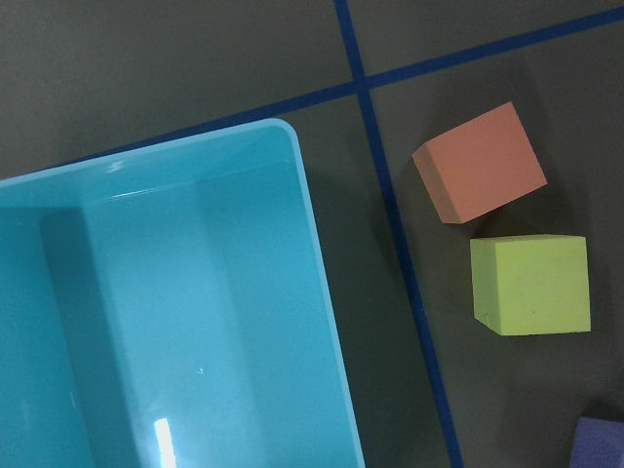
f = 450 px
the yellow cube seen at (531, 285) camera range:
30.5 centimeters
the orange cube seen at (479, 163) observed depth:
30.3 centimeters
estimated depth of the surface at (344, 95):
36.0 centimeters
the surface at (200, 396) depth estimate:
37.3 centimeters
